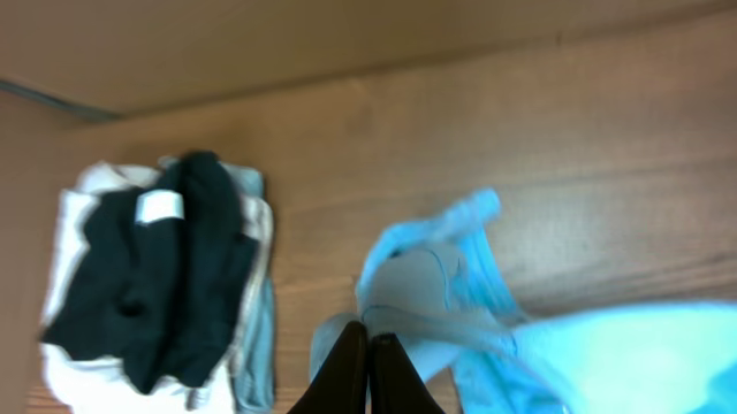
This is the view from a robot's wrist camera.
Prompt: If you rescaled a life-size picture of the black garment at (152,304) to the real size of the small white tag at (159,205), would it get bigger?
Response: no

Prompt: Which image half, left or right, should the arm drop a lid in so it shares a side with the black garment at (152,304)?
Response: left

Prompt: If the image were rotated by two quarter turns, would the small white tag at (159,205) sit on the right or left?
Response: right

